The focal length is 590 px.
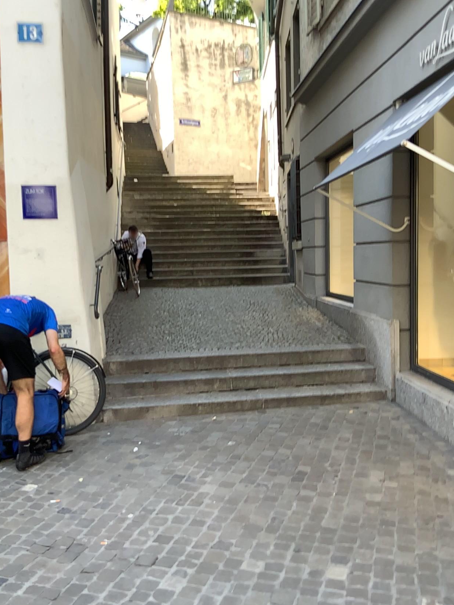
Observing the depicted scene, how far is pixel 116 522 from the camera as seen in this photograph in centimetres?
332

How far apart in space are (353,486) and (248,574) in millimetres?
1125

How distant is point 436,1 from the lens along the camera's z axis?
4286 mm

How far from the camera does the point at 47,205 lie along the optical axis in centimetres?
493

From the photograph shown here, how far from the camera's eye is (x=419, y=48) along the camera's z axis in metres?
4.53

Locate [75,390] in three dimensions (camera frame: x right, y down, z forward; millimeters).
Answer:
(-1257, 724, 4888)

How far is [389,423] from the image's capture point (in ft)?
15.7

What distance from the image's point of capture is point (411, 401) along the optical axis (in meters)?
4.86

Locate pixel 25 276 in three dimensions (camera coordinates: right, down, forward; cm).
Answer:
(-168, -21, 491)

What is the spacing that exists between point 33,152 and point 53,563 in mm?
3277

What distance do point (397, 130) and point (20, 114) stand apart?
3.11 meters

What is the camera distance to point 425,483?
144 inches

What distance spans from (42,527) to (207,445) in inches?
58.2

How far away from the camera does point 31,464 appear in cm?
417

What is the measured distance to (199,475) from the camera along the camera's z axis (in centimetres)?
390

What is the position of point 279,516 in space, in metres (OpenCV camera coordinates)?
(0.29, 1.20, 3.30)

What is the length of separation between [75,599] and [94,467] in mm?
1505
